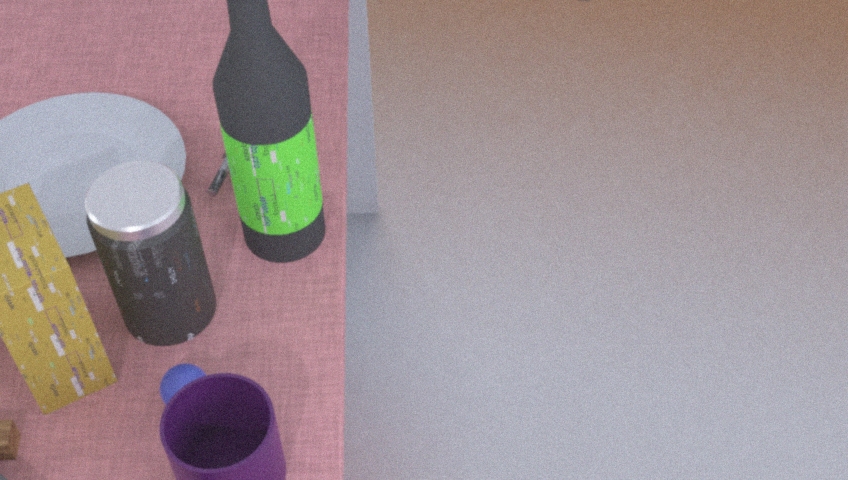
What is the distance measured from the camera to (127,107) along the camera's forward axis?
107.8 cm

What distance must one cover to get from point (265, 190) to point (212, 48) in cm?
33.3

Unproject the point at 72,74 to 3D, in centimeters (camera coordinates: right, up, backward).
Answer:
(-37.7, 17.7, -113.2)

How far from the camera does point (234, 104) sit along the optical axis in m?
0.821

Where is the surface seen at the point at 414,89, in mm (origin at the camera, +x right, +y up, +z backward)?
(-20, 318, -2230)

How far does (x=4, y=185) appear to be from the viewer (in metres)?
1.021

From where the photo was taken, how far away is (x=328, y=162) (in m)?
1.045

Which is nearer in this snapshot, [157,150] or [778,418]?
[157,150]

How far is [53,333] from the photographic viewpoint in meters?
0.801

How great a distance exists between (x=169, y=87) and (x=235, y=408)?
1.417 ft

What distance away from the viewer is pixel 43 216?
2.602 ft

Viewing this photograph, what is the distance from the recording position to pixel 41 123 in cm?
106.8

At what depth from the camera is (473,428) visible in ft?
5.592

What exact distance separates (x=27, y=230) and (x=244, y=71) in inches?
7.88

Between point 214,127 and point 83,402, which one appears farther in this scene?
point 214,127

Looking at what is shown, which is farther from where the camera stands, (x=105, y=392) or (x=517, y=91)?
(x=517, y=91)

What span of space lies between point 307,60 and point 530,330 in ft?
2.720

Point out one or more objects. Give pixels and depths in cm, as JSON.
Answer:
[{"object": "box", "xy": [45, 309], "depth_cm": 78.0}, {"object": "bolt", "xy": [219, 177], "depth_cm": 101.6}]
